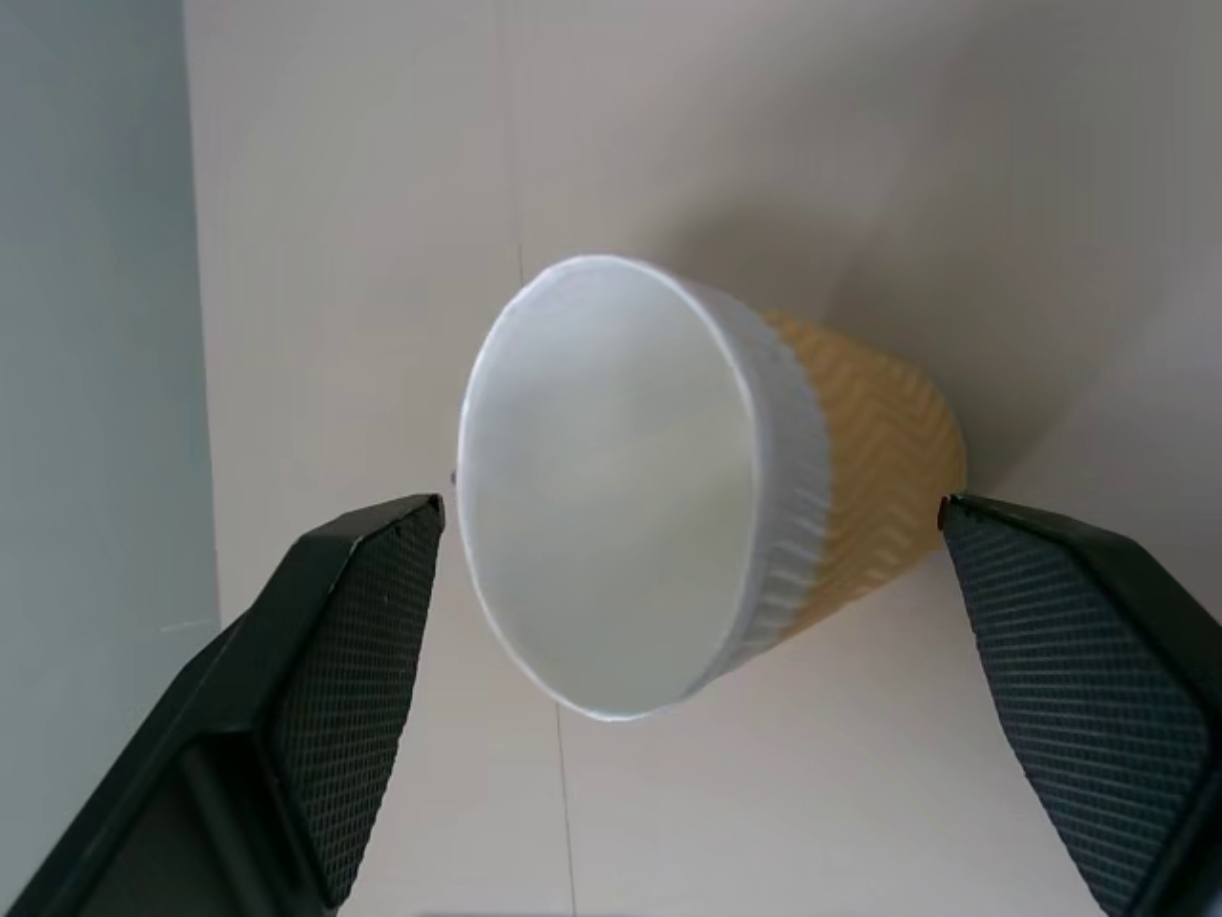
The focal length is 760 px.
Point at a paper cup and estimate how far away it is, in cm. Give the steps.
Position in the image: (613, 539)
Opposite edges: (460, 430), (875, 586)
Size in pixels = √((875 − 460)² + (586 − 430)²) = 443 px
True size ≈ 8.7 cm
Depth = focal length × true size / size in pixels = 760 × 8.7 / 443 = 14.9 cm
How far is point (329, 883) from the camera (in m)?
0.067
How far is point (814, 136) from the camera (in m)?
0.186
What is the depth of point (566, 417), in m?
0.149
